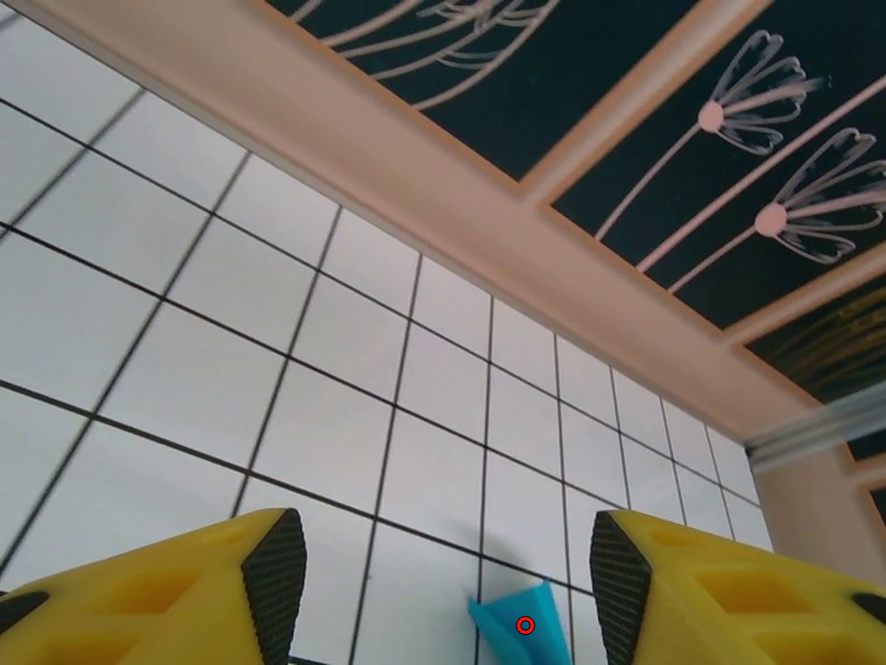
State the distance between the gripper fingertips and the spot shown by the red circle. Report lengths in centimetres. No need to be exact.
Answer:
The spot shown by the red circle is 37 centimetres away.
